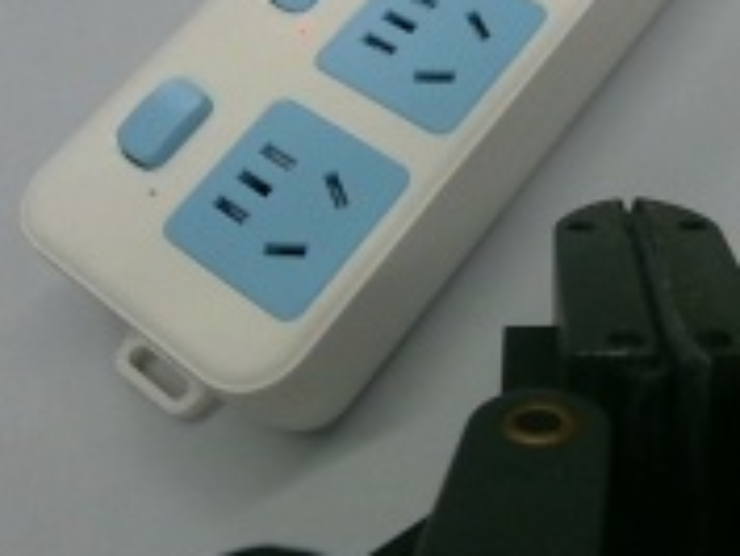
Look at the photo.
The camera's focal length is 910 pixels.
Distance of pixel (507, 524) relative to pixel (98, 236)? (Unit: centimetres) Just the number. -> 13.1
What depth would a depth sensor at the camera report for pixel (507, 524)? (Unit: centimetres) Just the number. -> 6.1
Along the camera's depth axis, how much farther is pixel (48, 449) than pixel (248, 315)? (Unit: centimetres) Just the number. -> 3.5
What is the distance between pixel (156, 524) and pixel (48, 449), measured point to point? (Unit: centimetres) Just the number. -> 3.0
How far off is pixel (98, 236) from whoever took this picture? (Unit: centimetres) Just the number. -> 17.7
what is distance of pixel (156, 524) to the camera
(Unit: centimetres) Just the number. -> 18.3
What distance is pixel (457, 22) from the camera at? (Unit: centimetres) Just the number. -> 17.2
